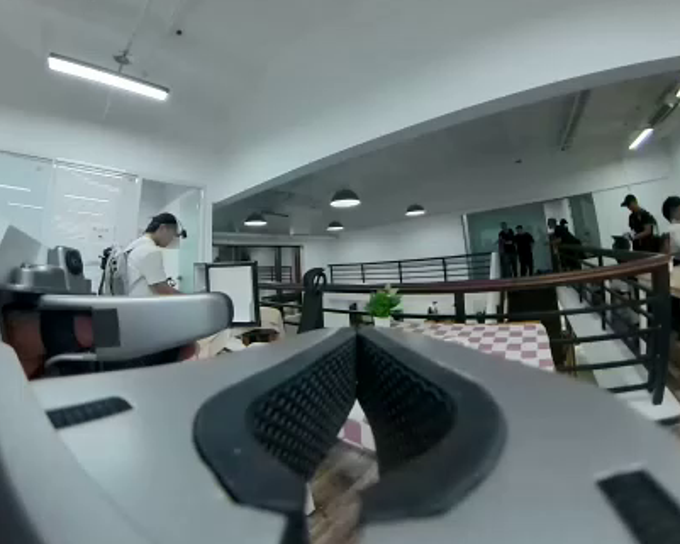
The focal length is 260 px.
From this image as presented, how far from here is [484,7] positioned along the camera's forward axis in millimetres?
1078

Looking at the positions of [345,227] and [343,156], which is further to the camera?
[345,227]

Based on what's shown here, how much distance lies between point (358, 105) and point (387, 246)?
19.962 ft

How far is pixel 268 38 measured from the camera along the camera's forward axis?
208.3cm

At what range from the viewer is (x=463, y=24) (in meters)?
1.215

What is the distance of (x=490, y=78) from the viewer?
121.1 cm

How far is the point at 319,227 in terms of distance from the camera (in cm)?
788.9

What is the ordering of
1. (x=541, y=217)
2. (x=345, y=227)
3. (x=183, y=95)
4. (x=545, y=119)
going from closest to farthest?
(x=183, y=95) → (x=545, y=119) → (x=541, y=217) → (x=345, y=227)

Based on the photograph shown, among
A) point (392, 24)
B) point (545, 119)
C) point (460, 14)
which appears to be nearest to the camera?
point (460, 14)

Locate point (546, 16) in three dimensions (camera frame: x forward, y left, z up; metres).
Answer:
(0.837, -1.470, 1.675)

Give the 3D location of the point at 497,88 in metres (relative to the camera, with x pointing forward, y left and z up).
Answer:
(1.199, -1.059, 1.158)

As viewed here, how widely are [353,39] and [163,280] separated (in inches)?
113.17

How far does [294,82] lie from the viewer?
7.940ft

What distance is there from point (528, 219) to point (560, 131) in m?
2.455

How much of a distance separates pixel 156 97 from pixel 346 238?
685.9cm

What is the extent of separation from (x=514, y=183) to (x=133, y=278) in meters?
7.047

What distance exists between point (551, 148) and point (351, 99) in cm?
553.3

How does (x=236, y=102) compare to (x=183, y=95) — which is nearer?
(x=183, y=95)

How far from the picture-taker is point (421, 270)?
7465 millimetres

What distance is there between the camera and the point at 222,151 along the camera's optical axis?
3.531 m

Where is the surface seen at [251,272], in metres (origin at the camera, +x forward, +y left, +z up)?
(1.775, 0.620, -0.014)

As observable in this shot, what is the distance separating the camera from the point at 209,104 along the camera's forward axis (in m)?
3.128

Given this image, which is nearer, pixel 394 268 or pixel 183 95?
pixel 183 95
